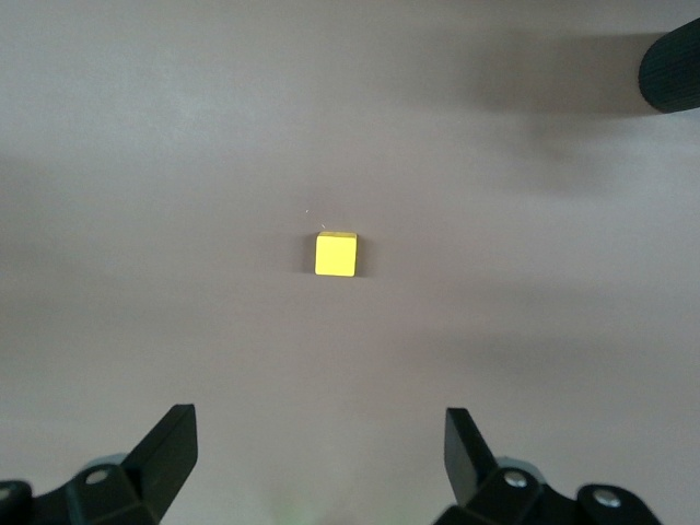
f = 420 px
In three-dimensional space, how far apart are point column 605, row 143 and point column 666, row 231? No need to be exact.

approx. 15cm

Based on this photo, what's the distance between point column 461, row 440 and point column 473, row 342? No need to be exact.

approx. 51cm

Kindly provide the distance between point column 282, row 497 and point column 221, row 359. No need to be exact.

approx. 25cm

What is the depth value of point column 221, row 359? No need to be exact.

approx. 62cm

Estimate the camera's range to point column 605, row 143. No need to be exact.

approx. 54cm

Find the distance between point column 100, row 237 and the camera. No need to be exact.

approx. 59cm

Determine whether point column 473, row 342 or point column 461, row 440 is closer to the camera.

point column 461, row 440

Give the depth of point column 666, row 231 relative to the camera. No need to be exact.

approx. 57cm

